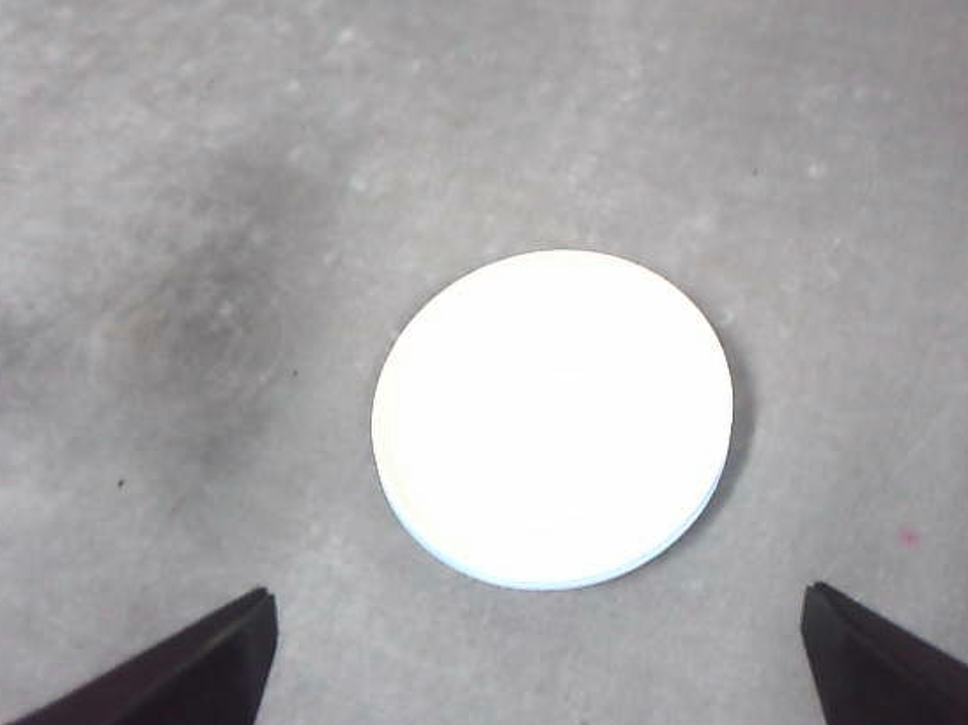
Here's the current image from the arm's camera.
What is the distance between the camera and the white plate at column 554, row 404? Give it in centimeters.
Its depth is about 47.7 centimeters.
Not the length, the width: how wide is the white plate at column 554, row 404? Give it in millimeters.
The white plate at column 554, row 404: about 207 millimeters.
